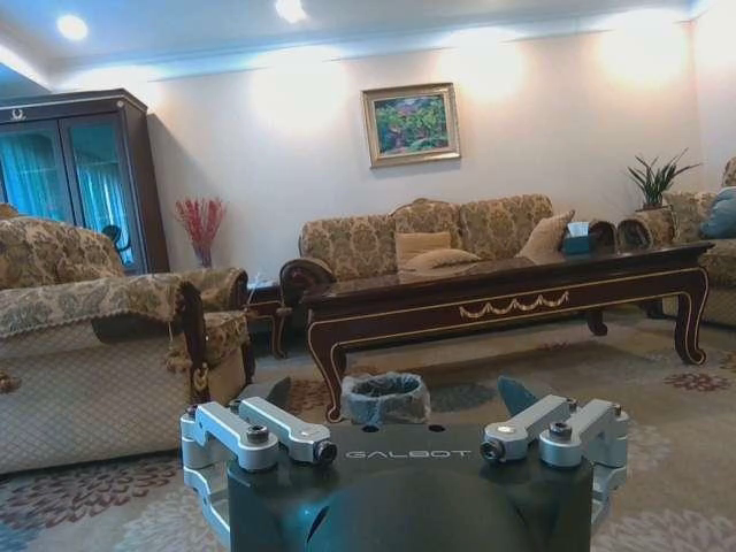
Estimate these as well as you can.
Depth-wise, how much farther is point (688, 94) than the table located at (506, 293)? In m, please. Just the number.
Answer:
2.19
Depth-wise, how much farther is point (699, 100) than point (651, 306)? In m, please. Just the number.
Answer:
1.24
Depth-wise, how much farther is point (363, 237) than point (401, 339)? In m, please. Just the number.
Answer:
0.76
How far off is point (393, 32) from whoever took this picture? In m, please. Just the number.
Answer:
3.87
